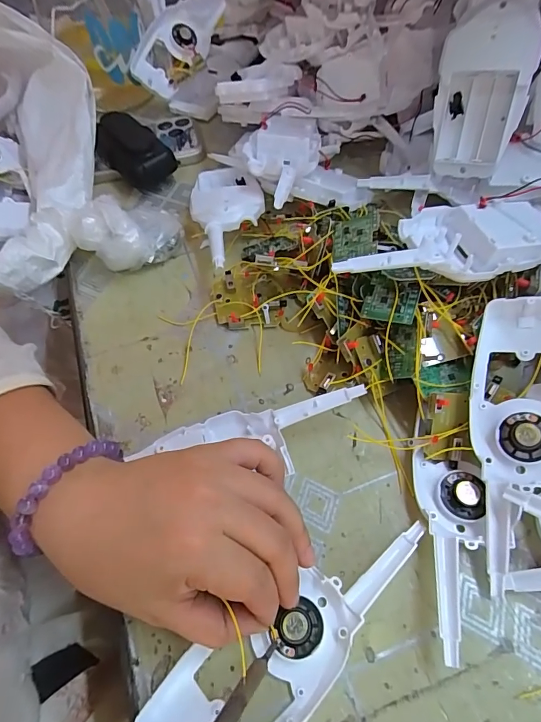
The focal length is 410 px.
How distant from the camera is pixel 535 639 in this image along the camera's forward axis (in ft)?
0.652

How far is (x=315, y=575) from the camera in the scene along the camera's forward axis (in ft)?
0.713

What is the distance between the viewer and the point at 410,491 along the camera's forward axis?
0.245m

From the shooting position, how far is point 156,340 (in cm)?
32.4

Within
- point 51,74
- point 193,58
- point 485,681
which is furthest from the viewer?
point 193,58

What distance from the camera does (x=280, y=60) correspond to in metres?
0.407

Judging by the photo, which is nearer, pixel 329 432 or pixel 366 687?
pixel 366 687

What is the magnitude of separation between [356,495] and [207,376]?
0.134 meters

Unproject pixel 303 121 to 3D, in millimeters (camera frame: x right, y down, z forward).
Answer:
(31, -219, 389)

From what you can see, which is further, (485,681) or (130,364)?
(130,364)

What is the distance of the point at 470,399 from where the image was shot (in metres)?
0.245

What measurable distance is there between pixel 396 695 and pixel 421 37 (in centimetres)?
48.6

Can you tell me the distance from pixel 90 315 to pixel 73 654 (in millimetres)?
245

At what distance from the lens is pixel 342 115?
1.351 ft

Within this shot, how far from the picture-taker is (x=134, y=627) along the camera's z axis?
21.5 cm

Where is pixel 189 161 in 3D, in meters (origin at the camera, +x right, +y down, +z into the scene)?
(-0.084, -0.209, 0.449)

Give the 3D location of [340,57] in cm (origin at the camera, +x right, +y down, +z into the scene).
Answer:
(6.7, -28.9, 40.8)

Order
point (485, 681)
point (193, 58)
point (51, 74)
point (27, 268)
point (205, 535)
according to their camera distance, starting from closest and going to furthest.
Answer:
point (205, 535), point (485, 681), point (27, 268), point (51, 74), point (193, 58)

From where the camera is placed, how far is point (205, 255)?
0.379 m

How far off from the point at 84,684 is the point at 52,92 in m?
0.493

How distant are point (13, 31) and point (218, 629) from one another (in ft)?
1.652

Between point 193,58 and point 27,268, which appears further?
point 193,58

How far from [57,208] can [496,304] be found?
13.48 inches
